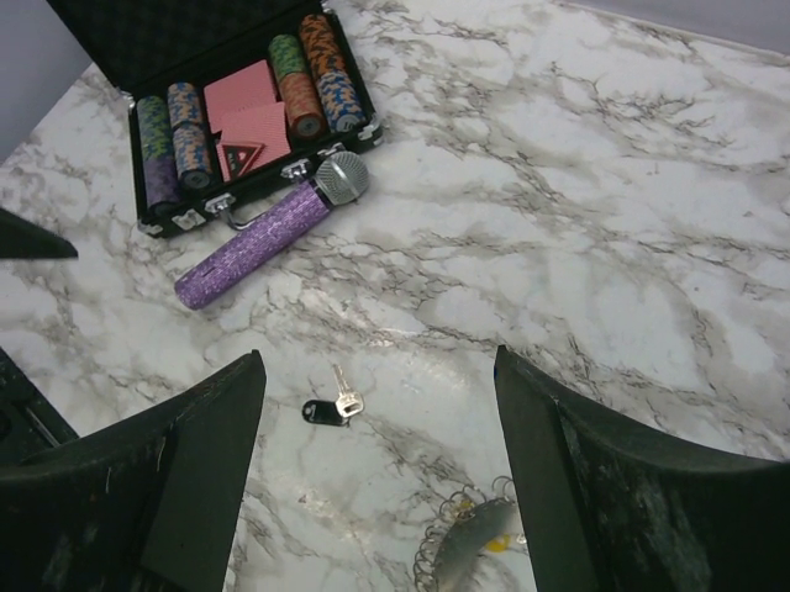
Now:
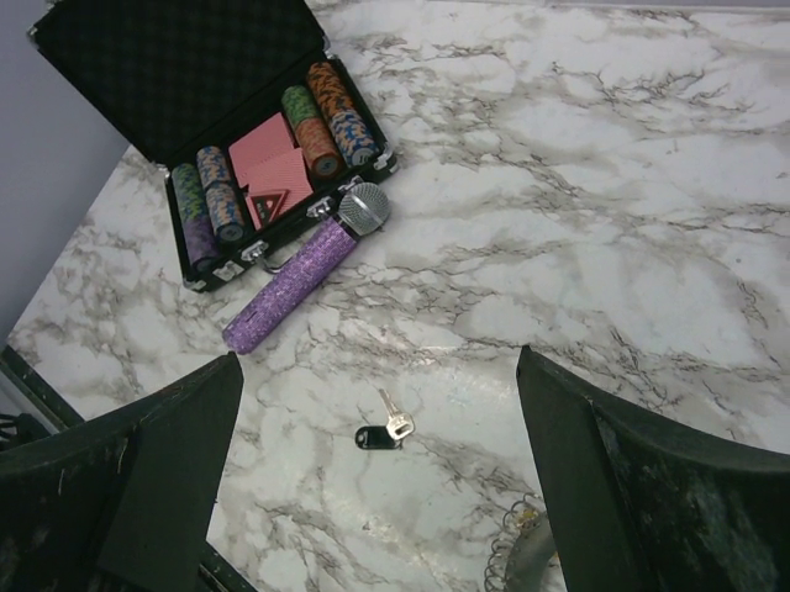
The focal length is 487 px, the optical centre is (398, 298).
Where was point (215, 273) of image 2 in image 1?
[174, 219]
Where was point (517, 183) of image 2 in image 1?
[500, 178]
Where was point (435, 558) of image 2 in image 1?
[367, 537]
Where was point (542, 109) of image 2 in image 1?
[535, 107]
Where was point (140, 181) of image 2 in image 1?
[99, 106]
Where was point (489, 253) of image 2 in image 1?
[462, 244]
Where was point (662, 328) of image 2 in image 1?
[617, 343]
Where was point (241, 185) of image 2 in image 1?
[213, 131]
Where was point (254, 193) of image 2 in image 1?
[227, 141]
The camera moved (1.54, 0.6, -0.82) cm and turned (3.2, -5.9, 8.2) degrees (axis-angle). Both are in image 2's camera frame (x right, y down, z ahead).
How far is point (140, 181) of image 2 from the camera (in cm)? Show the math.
Match in image 1: (99, 106)
Lens distortion: small
Without the rotation = (99, 106) rotated by (-3.2, 5.9, -8.2) degrees = (148, 184)
Disparity in x = 148 - 140 = 8 px, too small to triangulate
Estimated depth ≈ 76.5 cm
